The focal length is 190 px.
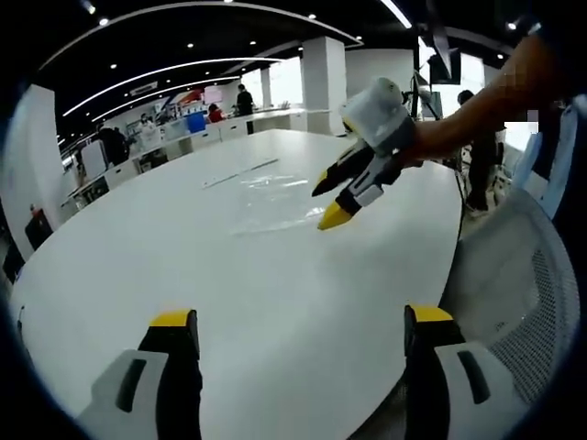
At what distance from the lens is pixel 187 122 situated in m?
1.924

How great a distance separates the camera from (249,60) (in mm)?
4752

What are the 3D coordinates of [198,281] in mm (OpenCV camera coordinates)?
(-142, 87, 241)

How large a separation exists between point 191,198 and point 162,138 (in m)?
2.207

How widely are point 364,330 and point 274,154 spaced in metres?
0.678

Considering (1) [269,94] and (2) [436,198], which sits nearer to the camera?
(2) [436,198]

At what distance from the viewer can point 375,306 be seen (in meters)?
0.201

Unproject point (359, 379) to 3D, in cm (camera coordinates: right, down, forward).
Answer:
(5.9, 15.3, 13.2)

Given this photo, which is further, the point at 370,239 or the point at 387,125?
the point at 370,239

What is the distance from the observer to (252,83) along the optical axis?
5.491 metres

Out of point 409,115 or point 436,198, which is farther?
point 436,198

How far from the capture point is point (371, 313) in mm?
193

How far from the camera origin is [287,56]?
4.186m

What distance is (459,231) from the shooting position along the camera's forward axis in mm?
294

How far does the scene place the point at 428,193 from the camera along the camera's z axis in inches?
16.45

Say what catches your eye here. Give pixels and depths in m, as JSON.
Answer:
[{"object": "white oval worktop", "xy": [183, 266], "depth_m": 0.265}, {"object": "bag", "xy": [266, 197], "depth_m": 0.432}]

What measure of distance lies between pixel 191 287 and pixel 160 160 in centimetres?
481.3

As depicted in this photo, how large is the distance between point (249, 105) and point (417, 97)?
4152 millimetres
